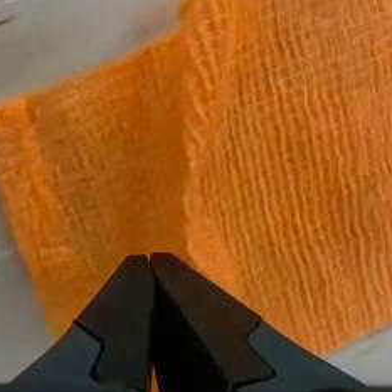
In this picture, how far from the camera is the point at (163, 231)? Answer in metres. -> 0.124 m
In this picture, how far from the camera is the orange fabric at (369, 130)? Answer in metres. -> 0.142 m
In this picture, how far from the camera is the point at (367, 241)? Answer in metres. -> 0.149 m
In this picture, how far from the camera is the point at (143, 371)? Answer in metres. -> 0.062 m
